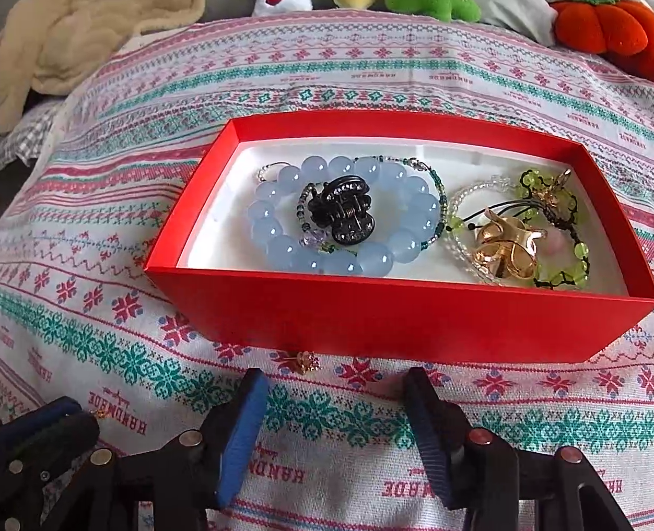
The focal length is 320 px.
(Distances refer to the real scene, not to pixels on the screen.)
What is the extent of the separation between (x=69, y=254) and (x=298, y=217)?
153 mm

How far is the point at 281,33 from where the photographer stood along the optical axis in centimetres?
31.4

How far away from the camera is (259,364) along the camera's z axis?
12.6cm

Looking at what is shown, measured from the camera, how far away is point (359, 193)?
11.3cm

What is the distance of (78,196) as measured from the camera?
206 mm

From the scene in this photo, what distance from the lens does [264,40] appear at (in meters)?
0.314

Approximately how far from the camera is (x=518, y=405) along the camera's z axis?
0.096 m

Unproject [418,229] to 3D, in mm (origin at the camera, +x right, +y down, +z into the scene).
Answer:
(33, -13, 111)

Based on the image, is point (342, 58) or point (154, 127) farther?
point (342, 58)

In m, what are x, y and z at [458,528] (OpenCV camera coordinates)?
(0.046, 0.092, 0.078)

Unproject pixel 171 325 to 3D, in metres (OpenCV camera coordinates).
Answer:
(-0.072, 0.026, 0.134)

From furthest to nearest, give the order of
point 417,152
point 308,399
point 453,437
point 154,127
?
point 154,127 > point 417,152 > point 308,399 > point 453,437

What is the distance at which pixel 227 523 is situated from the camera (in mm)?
86

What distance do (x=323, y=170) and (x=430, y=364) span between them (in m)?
0.091

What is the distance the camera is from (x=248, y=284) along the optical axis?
91 mm

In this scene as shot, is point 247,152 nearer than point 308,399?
No

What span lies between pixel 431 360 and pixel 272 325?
0.206 ft

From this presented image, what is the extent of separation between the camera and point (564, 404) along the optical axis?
0.295 ft

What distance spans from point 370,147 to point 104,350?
6.14 inches

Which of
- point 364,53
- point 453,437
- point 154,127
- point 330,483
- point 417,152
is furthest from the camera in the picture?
point 364,53

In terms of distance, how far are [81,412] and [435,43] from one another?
0.410m

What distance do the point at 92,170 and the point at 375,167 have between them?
0.891 feet
